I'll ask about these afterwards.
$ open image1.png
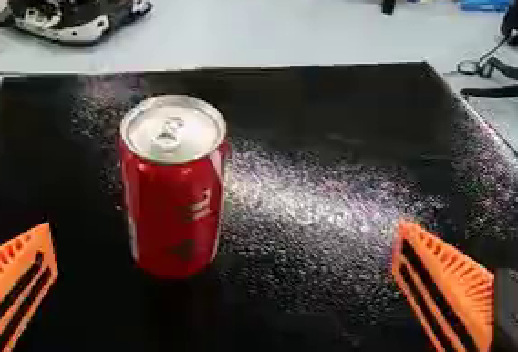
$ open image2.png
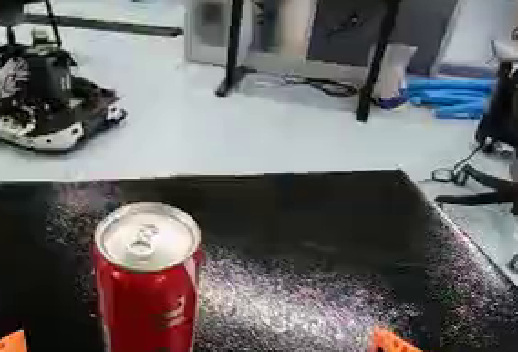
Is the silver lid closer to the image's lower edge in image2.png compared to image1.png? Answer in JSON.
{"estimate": "yes"}
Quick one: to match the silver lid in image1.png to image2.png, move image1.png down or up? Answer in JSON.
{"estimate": "down"}
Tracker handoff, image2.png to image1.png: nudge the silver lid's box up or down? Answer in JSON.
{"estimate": "up"}
